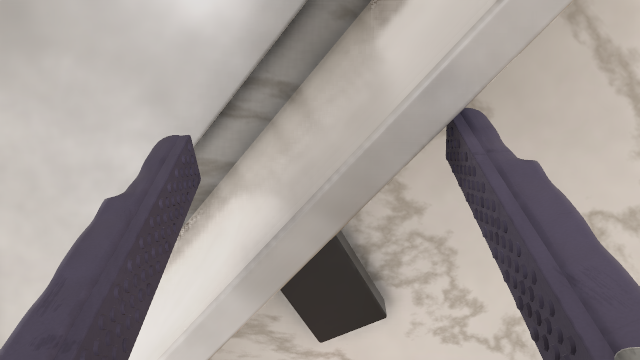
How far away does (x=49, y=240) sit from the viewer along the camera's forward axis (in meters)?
0.31

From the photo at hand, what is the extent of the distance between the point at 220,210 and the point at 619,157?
0.23 meters

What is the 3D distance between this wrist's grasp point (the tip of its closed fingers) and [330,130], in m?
0.02

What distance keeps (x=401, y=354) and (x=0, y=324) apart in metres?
0.27

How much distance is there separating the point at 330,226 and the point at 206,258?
81mm

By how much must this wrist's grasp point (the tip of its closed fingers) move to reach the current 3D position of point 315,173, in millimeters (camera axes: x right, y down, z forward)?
(-1, 9, 1)

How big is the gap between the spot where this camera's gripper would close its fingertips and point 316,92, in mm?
72

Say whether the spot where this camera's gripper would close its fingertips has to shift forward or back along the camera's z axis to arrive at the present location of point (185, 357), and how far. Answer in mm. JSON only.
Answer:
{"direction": "forward", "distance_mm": 23}

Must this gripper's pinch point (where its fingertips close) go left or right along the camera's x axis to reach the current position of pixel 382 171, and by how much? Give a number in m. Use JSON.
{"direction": "right", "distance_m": 0.019}

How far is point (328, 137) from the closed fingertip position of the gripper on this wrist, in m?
0.01

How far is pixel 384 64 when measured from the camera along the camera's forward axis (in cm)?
17.6

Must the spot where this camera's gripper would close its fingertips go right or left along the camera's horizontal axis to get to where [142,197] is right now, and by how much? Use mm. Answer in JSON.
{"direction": "left", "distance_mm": 45}

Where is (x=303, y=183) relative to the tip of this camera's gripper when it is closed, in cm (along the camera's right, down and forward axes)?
(-0.5, 1.2, 0.5)

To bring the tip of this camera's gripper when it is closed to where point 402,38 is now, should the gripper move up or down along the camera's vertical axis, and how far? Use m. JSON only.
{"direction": "up", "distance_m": 0.037}

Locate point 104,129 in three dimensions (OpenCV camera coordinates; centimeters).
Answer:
(-11.4, -2.7, 27.4)

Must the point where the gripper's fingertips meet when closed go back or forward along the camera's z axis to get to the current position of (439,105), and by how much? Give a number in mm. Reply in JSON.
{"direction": "back", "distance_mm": 25}

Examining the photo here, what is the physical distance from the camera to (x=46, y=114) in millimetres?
269

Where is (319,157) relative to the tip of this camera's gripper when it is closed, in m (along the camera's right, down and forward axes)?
(0.000, 0.004, 0.007)

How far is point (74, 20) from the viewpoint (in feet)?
0.81

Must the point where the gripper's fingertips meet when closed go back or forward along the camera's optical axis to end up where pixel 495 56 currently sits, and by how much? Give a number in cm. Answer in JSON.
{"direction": "back", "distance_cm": 3.2}
